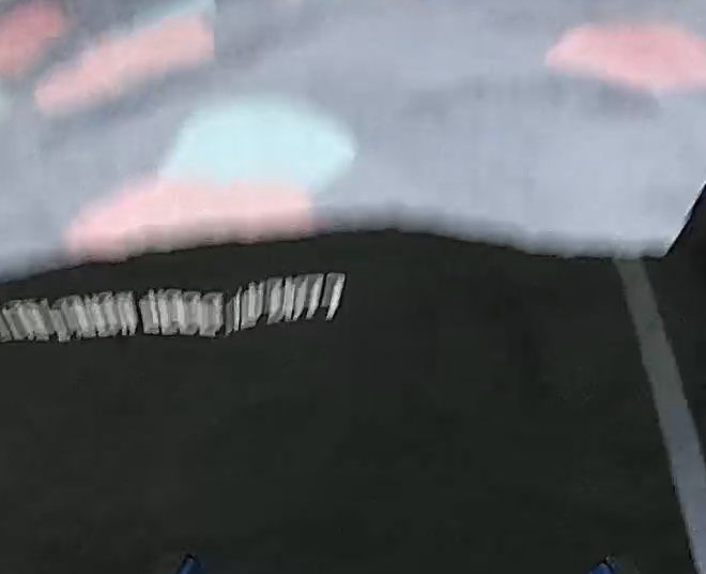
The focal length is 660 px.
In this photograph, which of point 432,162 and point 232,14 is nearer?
point 432,162

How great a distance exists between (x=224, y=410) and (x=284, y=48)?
0.494 meters

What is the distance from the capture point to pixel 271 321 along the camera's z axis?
21.6 cm

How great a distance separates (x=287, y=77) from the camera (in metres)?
0.557

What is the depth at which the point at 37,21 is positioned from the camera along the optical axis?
89.9 centimetres

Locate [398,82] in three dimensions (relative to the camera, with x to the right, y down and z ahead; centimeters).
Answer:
(3.4, -16.5, 51.5)

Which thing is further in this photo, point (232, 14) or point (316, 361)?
point (232, 14)

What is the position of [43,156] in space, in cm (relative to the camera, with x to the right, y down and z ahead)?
(-28.6, -12.9, 55.9)

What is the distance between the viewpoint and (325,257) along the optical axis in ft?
0.764

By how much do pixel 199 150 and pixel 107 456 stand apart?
347mm

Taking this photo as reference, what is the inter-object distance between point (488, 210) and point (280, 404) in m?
0.235

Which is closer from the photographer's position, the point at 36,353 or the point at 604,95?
the point at 36,353

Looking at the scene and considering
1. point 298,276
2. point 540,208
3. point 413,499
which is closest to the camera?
point 413,499

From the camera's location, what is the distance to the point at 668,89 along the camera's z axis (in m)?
0.458

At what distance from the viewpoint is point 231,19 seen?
0.690 m

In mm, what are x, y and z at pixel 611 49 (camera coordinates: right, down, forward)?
(214, -210, 511)

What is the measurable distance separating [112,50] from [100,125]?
8.03 inches

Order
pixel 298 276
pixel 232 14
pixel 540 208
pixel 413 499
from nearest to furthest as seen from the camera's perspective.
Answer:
1. pixel 413 499
2. pixel 298 276
3. pixel 540 208
4. pixel 232 14

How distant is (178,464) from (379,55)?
460mm

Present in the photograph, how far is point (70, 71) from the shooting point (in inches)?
27.97

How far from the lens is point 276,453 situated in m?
0.178

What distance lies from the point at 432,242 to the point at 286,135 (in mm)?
282

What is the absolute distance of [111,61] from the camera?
692 millimetres
